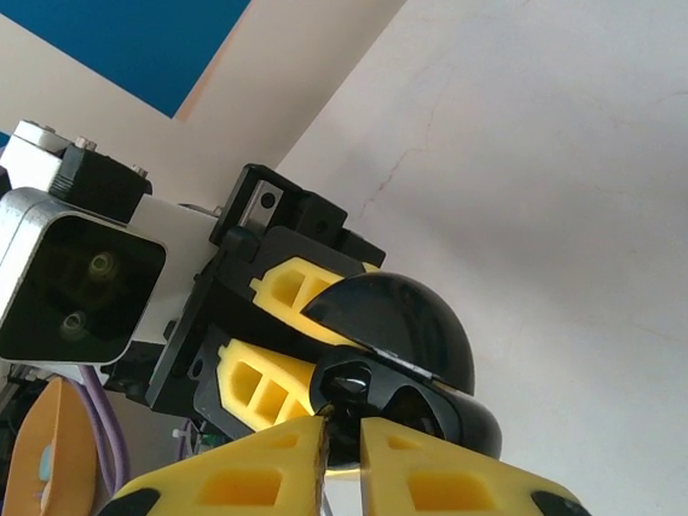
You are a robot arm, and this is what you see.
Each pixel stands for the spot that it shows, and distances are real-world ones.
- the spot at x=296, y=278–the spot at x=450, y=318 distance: 0.062 m
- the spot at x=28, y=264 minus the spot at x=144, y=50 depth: -0.445 m
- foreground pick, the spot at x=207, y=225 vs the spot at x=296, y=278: the spot at x=296, y=278
